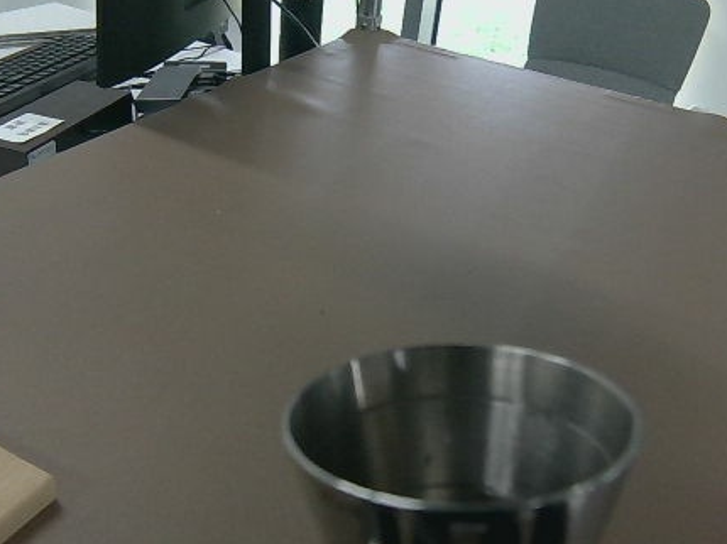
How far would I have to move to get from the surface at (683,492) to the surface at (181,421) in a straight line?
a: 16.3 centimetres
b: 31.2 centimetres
b

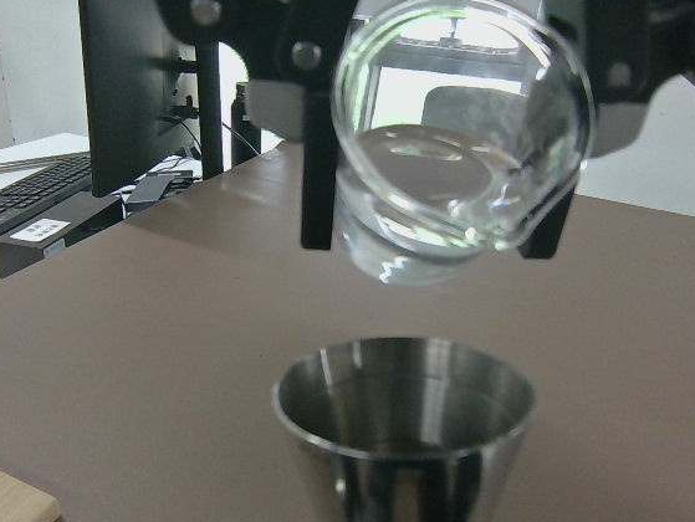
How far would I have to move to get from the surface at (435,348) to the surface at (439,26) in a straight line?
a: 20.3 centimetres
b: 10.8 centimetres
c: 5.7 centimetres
a

